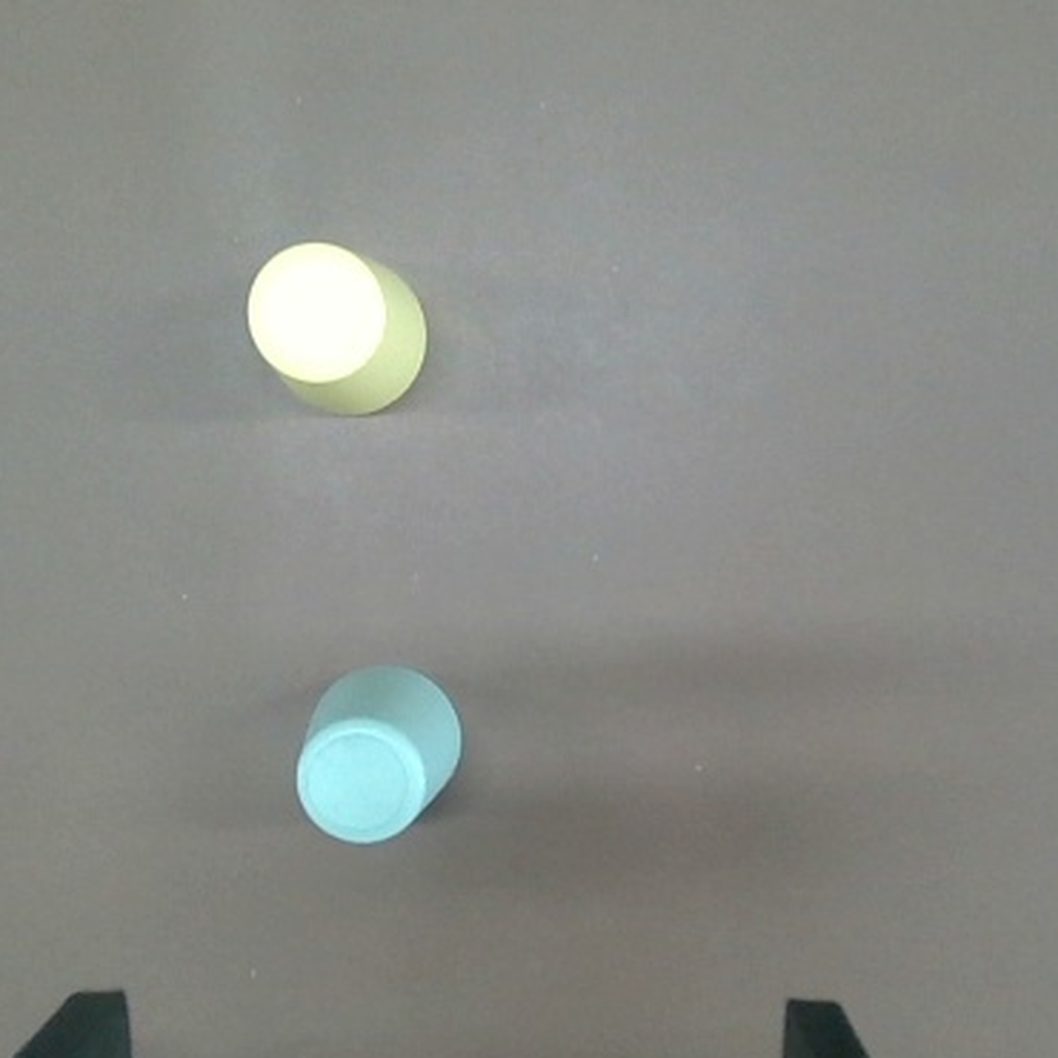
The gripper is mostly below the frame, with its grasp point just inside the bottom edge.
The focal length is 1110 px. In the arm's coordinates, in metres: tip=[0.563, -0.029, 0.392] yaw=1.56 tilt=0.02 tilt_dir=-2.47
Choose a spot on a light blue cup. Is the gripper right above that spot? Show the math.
Light blue cup: at (378, 759)
Going straight down, the gripper lands at: (520, 659)
Offset right in the picture ≈ -0.060 m
Offset up in the picture ≈ -0.031 m
Picture right, in the arm's axes = (cos(yaw), sin(yaw)) = (cos(1.56), sin(1.56)) = (0.011, 1.000)
Picture up, in the arm's axes = (-sin(yaw), cos(yaw)) = (-1.000, 0.011)
Move = offset right · picture right + offset up · picture up = -0.060 · (0.011, 1.000) + (-0.031) · (-1.000, 0.011) = (0.030, -0.060) m
Goal = tip + move = (0.563, -0.029) + (0.030, -0.060) = (0.593, -0.089) m
Distance to move = √(0.030² + (-0.060)²) = 0.067 m
Lined up (within 0.02 m)? 0.067 ≥ 0.02, so no
